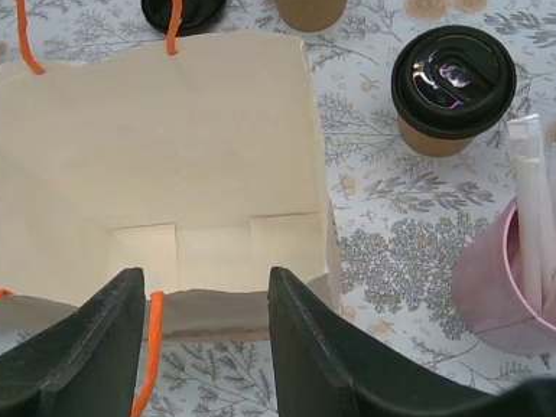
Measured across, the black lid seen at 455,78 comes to 8.7 centimetres.
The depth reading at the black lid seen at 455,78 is 41.2 centimetres.
